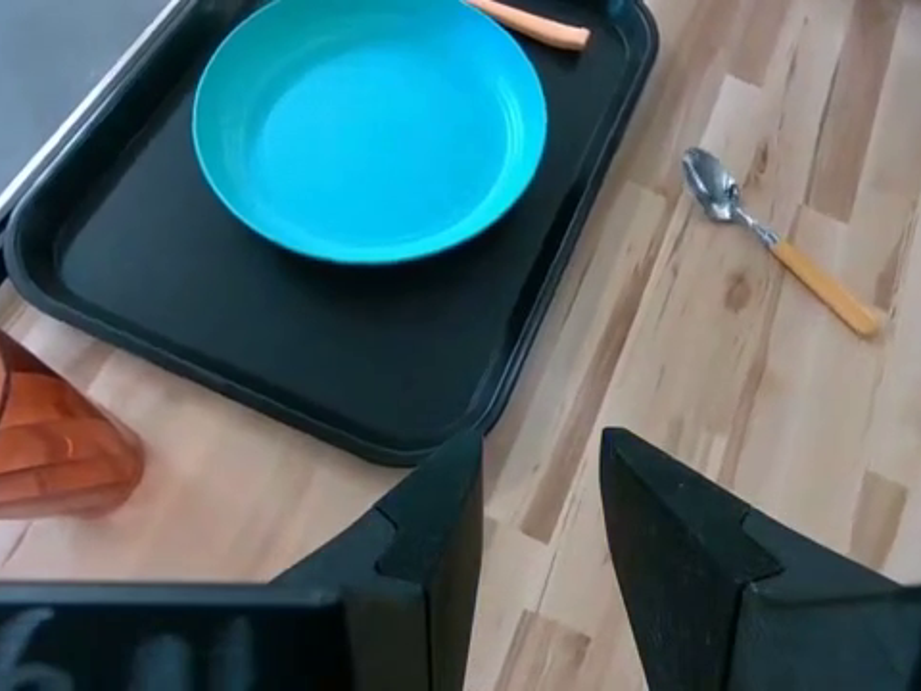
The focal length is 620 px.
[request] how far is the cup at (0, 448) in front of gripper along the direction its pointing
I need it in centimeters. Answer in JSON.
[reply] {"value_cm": 11.9}
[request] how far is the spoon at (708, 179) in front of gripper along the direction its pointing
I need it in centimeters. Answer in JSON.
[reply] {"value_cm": 41.0}
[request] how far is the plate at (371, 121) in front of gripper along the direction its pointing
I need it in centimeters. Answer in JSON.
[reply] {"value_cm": 41.9}
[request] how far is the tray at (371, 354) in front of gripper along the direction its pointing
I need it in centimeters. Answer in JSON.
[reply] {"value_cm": 30.1}
